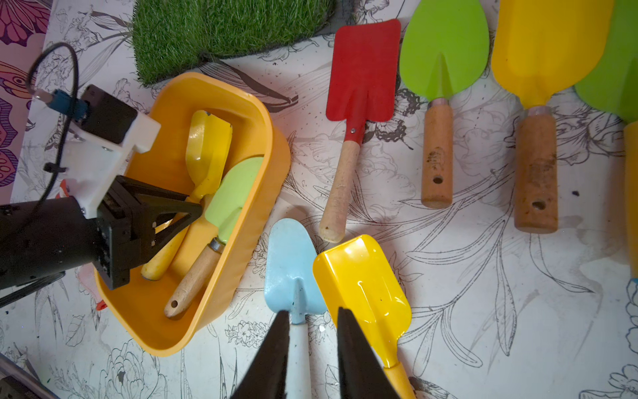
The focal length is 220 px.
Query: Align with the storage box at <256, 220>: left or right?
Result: Left, no doubt.
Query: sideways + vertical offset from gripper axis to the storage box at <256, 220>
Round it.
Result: It's 6 centimetres to the left and 3 centimetres down in the gripper's frame.
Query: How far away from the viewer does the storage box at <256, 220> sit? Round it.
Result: I'd say 21 centimetres.
